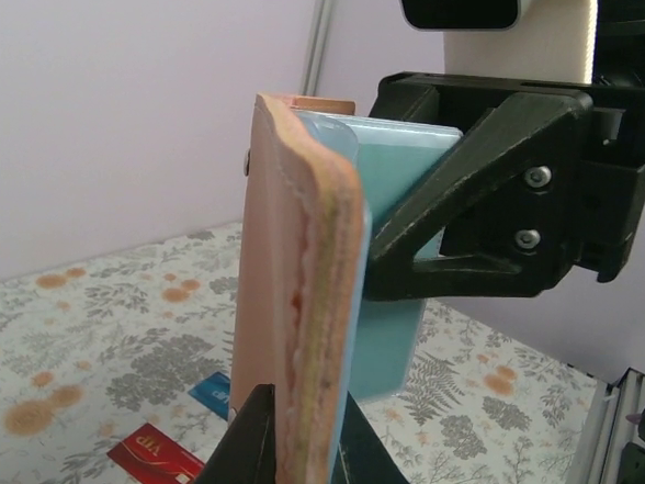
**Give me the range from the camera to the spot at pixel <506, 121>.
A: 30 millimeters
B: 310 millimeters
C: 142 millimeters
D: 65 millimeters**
C

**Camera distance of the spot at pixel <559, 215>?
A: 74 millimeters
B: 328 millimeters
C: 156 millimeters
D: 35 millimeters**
C

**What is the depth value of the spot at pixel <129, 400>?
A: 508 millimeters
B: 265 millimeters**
A

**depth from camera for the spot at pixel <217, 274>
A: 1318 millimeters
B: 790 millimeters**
B

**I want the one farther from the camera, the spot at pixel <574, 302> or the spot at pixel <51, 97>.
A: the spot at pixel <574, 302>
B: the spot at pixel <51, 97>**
A

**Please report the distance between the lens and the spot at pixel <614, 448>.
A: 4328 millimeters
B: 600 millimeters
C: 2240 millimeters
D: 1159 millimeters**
B

